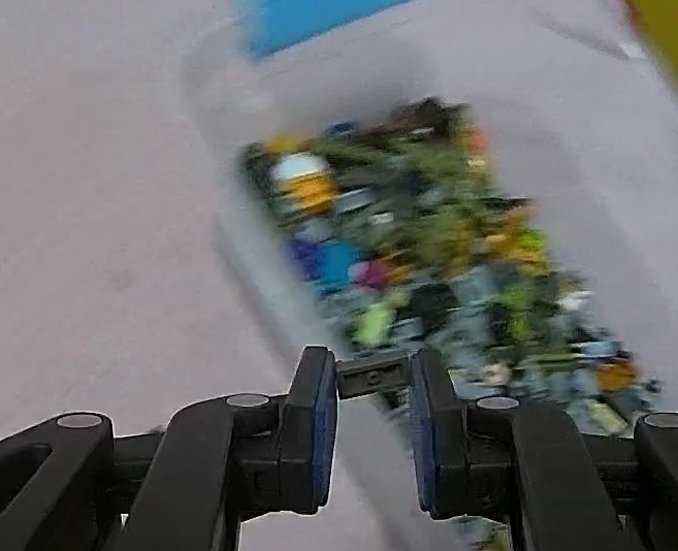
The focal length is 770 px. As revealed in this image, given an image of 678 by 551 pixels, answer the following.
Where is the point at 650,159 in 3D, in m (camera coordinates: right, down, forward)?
(0.204, -0.073, 0.470)

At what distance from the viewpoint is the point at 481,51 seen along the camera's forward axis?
0.45 meters

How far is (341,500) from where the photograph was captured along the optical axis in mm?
354

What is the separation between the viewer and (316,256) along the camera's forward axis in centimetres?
33.7

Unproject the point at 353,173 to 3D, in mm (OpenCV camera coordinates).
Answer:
(7, -49, 371)

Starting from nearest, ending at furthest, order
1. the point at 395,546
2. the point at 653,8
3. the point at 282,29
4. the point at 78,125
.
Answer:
the point at 282,29 < the point at 395,546 < the point at 78,125 < the point at 653,8

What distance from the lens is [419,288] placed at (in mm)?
349

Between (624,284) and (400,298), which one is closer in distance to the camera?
(400,298)

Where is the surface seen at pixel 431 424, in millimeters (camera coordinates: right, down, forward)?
(13, 22, 111)

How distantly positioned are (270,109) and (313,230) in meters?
0.09

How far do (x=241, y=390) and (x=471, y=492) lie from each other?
27.0 centimetres

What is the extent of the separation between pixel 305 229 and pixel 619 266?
188 mm

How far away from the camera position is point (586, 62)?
48.3 cm

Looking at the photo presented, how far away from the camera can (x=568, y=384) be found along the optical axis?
1.185 feet

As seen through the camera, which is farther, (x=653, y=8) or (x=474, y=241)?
(x=653, y=8)

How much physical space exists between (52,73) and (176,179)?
0.10 m

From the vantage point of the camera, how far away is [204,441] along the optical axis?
0.10 meters

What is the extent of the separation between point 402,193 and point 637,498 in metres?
0.30

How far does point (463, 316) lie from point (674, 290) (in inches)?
6.45

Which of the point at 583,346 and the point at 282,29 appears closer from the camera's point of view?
the point at 282,29

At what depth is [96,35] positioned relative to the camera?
0.41 meters

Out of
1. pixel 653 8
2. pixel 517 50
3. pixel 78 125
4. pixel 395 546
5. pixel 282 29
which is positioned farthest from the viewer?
pixel 653 8

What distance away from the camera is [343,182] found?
366mm
